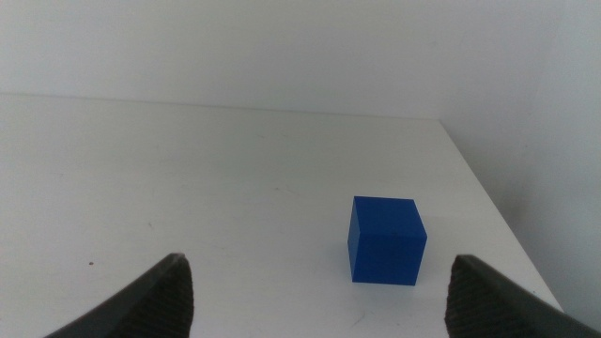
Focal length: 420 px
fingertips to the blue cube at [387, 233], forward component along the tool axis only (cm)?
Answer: 18 cm
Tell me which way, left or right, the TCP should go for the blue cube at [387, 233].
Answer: Right
